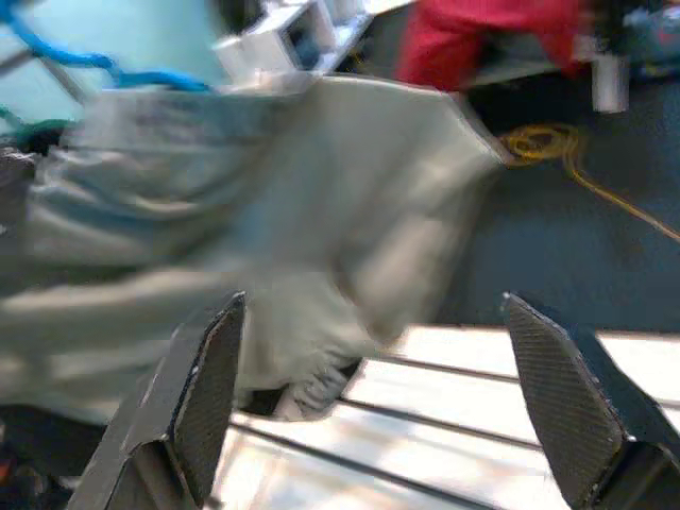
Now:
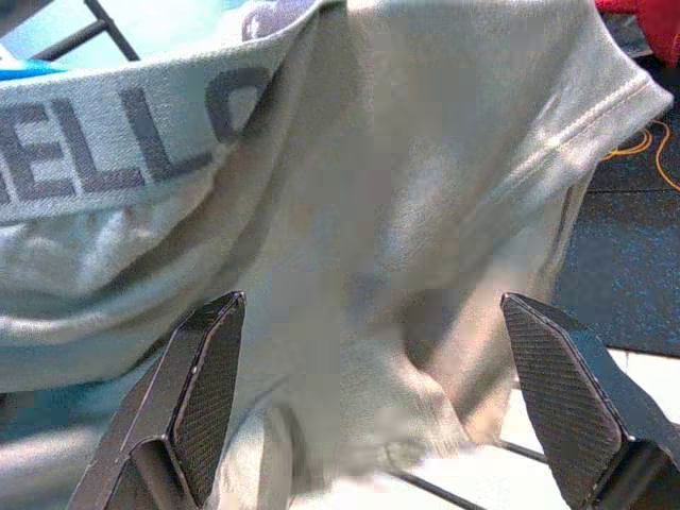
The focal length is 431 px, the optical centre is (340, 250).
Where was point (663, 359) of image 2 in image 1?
hidden
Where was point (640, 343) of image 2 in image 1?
hidden
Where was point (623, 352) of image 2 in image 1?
hidden
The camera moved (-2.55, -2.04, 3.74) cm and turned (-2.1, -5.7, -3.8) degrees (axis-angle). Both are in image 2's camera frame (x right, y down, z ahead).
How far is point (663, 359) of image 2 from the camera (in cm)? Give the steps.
Same point in image 1: hidden, so can't triangulate
Depth by eye ≈ 74.0 cm
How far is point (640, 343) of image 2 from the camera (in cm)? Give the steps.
Same point in image 1: hidden, so can't triangulate
Depth by eye ≈ 77.5 cm
